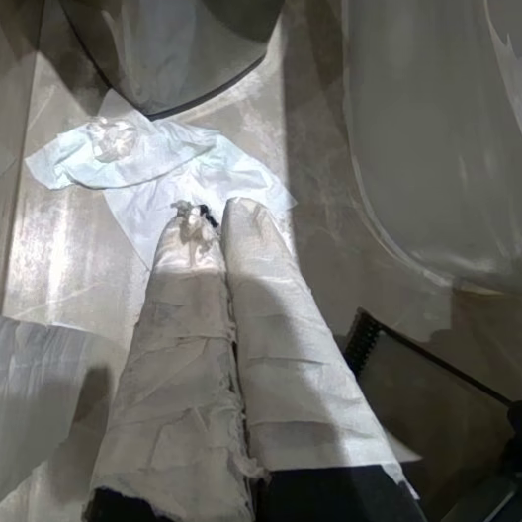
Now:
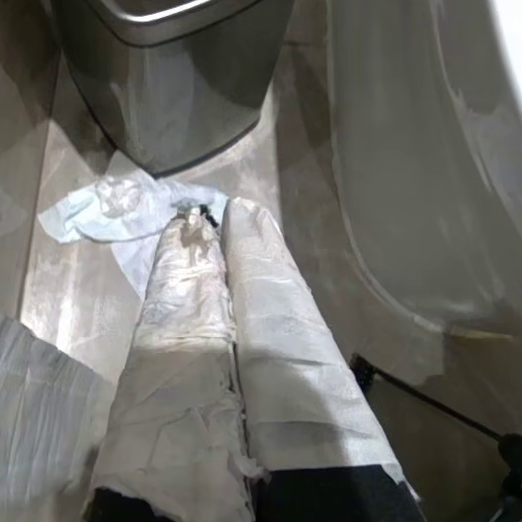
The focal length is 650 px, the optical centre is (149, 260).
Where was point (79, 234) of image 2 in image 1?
[70, 180]
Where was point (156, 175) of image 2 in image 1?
[153, 116]
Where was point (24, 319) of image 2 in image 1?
[12, 272]
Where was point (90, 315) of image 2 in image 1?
[82, 267]
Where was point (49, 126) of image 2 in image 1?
[36, 59]
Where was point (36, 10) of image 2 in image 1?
out of view
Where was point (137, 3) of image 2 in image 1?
out of view
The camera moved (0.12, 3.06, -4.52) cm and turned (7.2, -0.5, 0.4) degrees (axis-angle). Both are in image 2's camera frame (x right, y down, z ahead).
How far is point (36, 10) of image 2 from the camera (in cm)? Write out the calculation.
Same point in image 1: out of view, so can't triangulate
Estimated depth ≈ 68.5 cm
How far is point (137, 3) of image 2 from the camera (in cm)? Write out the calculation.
Same point in image 1: out of view, so can't triangulate
Estimated depth ≈ 46.1 cm
